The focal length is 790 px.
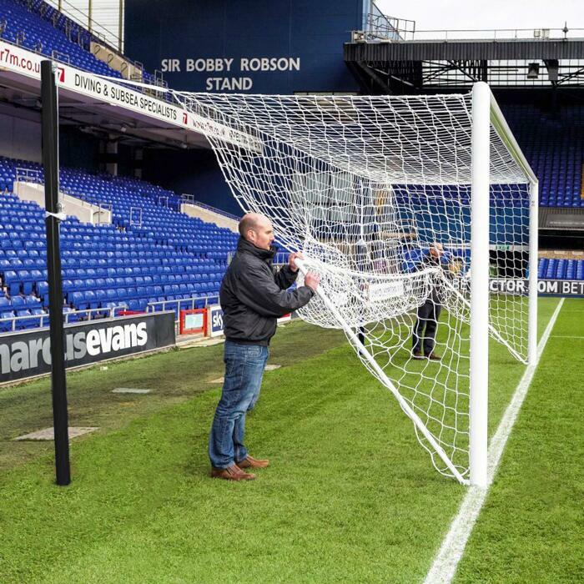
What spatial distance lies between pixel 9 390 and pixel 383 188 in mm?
5958

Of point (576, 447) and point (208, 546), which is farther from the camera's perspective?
point (576, 447)

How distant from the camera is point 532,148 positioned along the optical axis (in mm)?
34625

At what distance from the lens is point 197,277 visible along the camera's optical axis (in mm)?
18688

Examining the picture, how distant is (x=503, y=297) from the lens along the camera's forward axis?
25344 mm

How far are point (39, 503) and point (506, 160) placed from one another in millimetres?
6718

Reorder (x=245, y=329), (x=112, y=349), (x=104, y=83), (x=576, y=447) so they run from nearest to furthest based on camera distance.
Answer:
1. (x=245, y=329)
2. (x=576, y=447)
3. (x=112, y=349)
4. (x=104, y=83)

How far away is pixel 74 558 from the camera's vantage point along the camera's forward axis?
12.8ft

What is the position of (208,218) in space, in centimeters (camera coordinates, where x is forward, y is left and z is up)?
(2819, 297, 265)

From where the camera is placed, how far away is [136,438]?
6.60 meters

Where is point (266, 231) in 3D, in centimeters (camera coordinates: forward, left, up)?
(509, 16, 39)

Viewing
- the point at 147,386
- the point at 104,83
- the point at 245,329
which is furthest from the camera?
the point at 104,83

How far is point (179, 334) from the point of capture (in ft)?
46.4

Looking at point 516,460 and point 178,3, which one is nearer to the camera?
point 516,460

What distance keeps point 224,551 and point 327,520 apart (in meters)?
0.72

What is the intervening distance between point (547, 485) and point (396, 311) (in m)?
5.68

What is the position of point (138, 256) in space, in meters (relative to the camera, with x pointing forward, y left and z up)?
(18.14, 3.53, 0.82)

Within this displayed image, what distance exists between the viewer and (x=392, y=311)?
35.3 ft

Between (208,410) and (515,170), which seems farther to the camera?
(515,170)

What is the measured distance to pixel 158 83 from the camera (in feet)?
94.9

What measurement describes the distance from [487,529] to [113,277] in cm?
1226

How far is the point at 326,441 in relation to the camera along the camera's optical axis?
21.1 ft

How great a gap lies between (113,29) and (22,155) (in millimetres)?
11078
